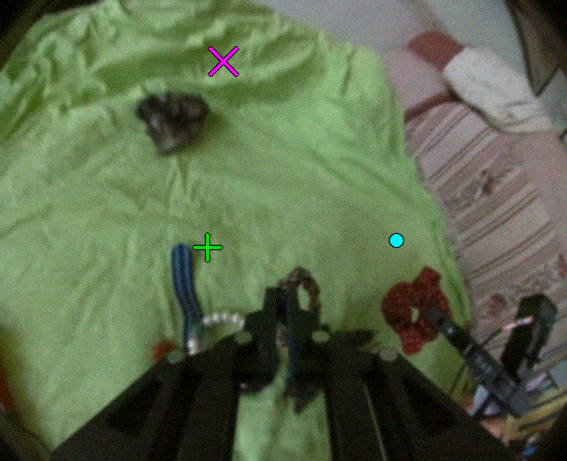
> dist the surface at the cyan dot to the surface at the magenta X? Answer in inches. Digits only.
16.1
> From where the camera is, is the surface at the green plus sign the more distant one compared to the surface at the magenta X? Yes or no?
No.
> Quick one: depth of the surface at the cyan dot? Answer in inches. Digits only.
13.1
